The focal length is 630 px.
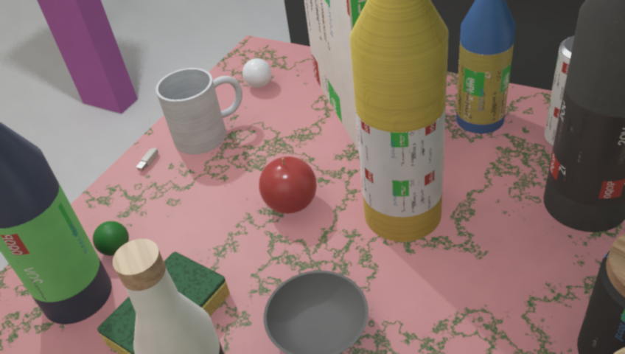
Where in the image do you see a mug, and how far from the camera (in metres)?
[197, 112], 0.798 metres

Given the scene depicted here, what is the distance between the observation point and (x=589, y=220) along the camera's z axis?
659mm

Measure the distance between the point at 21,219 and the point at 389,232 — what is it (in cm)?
36.6

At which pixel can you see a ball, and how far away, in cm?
(110, 237), 69.8 cm

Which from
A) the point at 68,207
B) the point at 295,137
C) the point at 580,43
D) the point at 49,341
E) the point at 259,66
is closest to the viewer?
the point at 580,43

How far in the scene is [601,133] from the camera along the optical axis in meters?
0.583

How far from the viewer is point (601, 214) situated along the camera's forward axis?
65.1 cm

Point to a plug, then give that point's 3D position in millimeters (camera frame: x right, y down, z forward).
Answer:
(147, 159), at (-217, -23, 828)

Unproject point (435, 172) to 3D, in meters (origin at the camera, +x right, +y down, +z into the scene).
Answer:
(0.125, -0.004, 0.638)

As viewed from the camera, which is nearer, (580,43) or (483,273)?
(580,43)

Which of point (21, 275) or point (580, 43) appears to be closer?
point (580, 43)

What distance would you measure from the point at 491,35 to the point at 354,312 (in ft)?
1.139

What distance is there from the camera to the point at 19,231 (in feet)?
1.848

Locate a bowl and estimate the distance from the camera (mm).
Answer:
(315, 313), 630 mm

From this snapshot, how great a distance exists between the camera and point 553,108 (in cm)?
74.0

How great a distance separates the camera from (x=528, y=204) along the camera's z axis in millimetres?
709

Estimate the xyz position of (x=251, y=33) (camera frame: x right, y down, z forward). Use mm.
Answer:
(-218, -514, 2254)

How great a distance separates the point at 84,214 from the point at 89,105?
1.352 m

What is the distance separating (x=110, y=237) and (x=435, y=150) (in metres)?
0.366

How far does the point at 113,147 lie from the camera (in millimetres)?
1858

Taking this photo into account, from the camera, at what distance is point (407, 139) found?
591 mm
